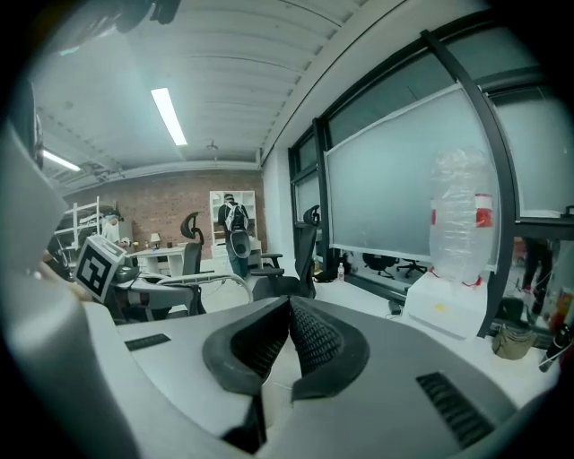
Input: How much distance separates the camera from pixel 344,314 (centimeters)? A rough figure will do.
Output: 7 centimeters
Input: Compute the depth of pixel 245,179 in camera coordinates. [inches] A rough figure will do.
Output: 127 inches
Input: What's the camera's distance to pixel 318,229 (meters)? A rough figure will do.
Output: 2.06 meters
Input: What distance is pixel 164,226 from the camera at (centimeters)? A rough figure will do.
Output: 257 centimeters
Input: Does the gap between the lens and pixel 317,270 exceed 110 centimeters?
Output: Yes
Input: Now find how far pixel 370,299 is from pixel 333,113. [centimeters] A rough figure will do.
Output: 224 centimeters
